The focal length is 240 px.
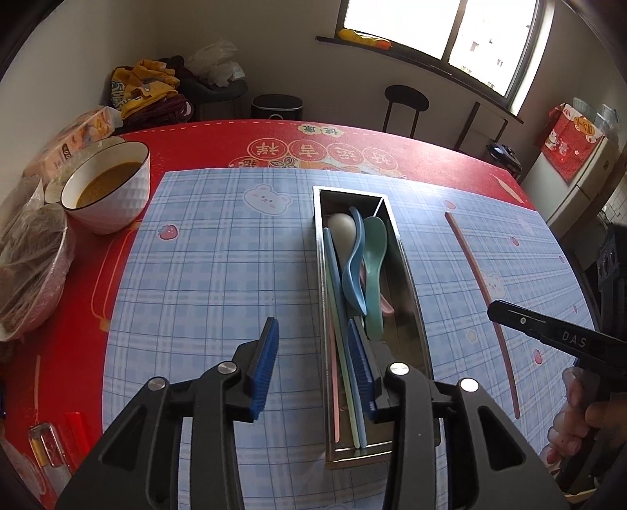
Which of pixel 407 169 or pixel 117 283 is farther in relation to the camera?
pixel 407 169

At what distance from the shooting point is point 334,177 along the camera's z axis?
1.196 ft

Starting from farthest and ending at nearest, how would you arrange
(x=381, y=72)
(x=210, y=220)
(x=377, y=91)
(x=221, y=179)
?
(x=377, y=91) → (x=381, y=72) → (x=221, y=179) → (x=210, y=220)

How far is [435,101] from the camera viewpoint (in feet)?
3.36

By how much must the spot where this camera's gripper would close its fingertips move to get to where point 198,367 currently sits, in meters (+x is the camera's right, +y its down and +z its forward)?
(-0.100, 0.059, 0.052)

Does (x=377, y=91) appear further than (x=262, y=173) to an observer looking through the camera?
Yes

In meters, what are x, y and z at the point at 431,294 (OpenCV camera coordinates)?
(0.144, 0.040, 0.264)

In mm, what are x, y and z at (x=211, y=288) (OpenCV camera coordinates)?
(-101, 28, 228)

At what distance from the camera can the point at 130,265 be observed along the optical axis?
22.4cm

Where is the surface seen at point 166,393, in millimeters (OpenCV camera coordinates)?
(-49, 44, 61)

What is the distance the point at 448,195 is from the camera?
0.40m

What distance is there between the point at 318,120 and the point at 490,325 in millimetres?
1199

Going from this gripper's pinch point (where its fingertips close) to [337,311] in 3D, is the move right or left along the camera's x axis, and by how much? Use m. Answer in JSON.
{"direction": "right", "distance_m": 0.023}

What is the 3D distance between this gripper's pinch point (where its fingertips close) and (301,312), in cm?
10.0

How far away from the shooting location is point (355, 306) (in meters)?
0.21

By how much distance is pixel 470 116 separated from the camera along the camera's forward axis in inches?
42.70

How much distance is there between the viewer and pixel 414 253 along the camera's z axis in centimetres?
29.7

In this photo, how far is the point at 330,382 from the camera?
0.520 ft

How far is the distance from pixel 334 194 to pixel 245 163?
0.17m

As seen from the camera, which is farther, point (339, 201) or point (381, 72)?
point (381, 72)

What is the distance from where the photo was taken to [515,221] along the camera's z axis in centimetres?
41.9

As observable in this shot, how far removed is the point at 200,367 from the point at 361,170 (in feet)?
1.23

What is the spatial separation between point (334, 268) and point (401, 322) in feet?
0.28

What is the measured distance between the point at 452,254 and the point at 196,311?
1.110ft

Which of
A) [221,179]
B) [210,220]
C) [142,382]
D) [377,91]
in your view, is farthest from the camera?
[377,91]

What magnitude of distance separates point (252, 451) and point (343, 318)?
14.5 cm

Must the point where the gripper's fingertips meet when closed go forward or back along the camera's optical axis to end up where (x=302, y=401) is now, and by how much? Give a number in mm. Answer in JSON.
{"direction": "forward", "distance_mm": 51}
